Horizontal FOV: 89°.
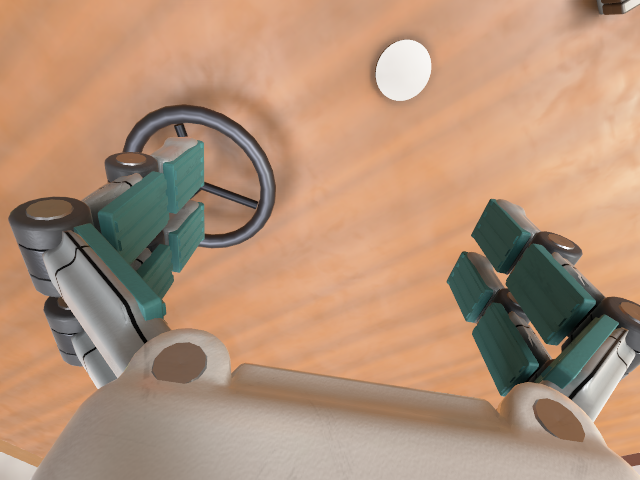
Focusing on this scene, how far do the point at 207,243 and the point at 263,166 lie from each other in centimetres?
10.0

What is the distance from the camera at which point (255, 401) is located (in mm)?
46

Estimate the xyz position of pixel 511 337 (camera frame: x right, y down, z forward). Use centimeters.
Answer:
(6.6, 3.4, 11.3)

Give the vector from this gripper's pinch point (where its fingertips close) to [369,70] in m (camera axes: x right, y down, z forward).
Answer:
(0.032, -0.130, 0.122)

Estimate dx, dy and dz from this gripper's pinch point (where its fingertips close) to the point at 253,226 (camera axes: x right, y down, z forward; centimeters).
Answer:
(-7.0, -0.3, 15.5)

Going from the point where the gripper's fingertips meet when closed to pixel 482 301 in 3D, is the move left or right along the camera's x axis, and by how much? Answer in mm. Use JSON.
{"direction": "right", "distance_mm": 58}

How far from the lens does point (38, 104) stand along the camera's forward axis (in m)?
0.296

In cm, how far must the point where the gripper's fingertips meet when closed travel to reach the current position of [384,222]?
20.9

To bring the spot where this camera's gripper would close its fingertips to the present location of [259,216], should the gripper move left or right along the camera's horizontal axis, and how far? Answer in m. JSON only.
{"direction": "left", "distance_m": 0.063}

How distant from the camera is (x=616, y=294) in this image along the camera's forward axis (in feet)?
1.278

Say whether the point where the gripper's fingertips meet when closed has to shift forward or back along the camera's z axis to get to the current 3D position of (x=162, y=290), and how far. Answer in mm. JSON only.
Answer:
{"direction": "back", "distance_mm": 31}

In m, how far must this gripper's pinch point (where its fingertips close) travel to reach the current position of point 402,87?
0.179

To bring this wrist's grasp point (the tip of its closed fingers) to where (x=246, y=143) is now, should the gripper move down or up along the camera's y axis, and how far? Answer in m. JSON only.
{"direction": "up", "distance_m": 0.067}

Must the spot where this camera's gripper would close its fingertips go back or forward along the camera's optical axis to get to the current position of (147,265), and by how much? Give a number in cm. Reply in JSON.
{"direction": "back", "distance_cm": 4.1}

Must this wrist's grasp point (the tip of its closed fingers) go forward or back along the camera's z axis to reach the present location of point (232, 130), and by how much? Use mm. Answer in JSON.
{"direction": "forward", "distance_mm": 107}

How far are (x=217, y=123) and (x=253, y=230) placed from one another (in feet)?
0.322

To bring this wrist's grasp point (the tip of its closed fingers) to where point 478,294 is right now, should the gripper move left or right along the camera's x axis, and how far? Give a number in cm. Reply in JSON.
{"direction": "right", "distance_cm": 5.7}

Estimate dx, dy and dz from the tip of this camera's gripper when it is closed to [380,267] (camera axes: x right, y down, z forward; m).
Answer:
(0.062, 0.042, 0.234)

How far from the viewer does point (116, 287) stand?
61 mm
